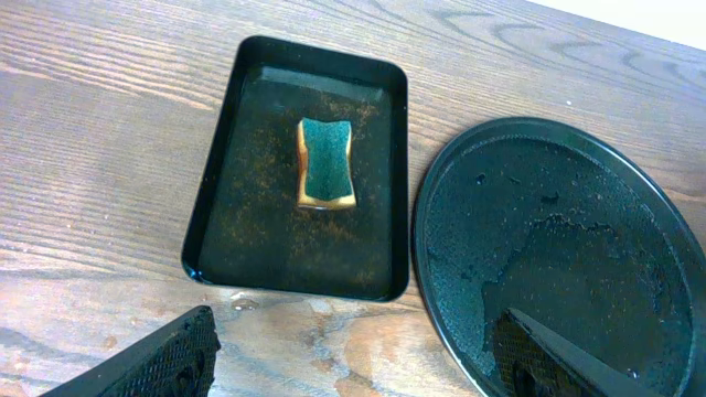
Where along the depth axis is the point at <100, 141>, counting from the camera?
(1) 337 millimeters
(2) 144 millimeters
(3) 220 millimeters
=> 1
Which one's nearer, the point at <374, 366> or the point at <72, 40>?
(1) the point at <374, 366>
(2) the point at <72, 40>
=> 1
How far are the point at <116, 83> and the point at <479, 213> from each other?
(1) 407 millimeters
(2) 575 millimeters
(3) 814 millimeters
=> 1
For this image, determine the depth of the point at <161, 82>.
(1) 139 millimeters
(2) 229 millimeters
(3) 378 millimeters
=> 3
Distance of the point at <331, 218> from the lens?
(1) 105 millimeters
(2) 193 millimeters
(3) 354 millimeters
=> 3
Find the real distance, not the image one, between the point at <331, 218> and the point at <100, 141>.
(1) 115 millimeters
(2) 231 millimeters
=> 2
